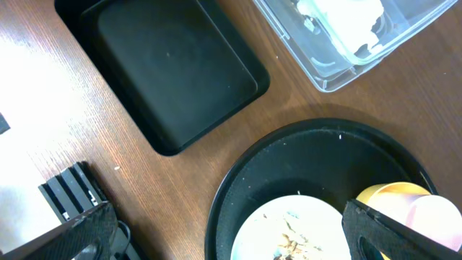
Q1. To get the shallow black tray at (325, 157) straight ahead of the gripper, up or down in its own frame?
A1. Down.

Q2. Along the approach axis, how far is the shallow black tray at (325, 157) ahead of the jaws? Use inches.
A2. 9.4 inches.

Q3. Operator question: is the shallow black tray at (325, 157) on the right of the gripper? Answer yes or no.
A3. Yes.

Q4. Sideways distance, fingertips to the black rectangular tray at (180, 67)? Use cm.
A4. Left: 7.8 centimeters.

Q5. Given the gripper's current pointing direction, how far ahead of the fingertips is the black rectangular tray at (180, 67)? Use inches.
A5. 11.5 inches.

